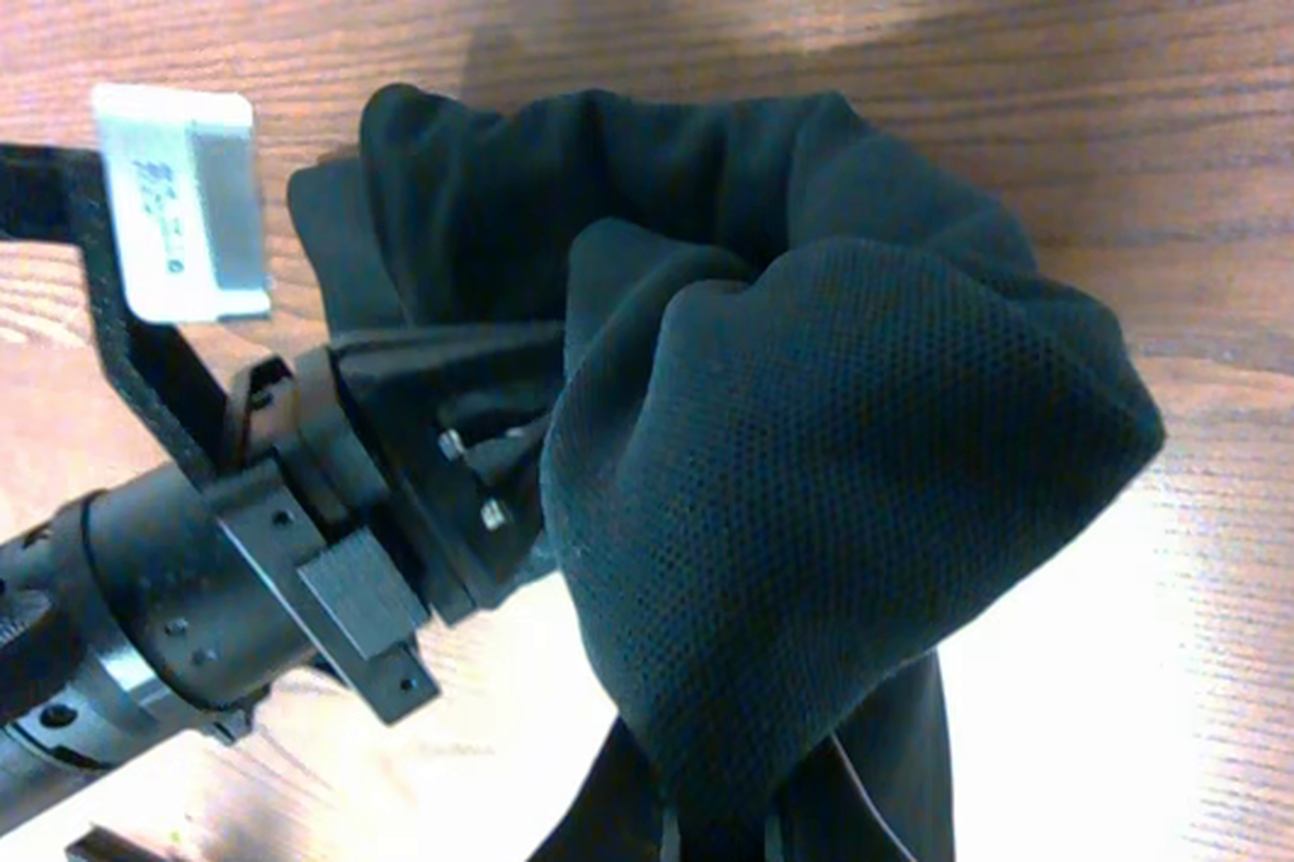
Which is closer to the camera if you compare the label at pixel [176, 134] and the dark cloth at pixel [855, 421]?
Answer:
The dark cloth
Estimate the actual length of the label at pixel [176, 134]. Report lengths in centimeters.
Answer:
About 4.1 centimetres
